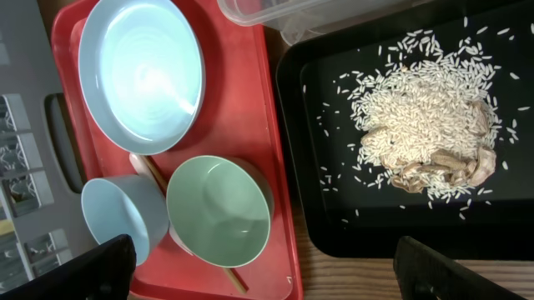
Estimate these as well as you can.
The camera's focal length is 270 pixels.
Left or right of the gripper: the black tray @ (490,237)?
Right, I think.
Tell me the distance between the camera and the black tray @ (490,237).
Depth: 215 millimetres.
Relative to my gripper, is the green bowl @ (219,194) on the left or the right?
Going by the photo, left.
How far forward until the jaws are level with the green bowl?
The green bowl: 194 millimetres.
Do I correct left or right to get aligned with the red tray @ (234,130)?
The red tray @ (234,130)? left.
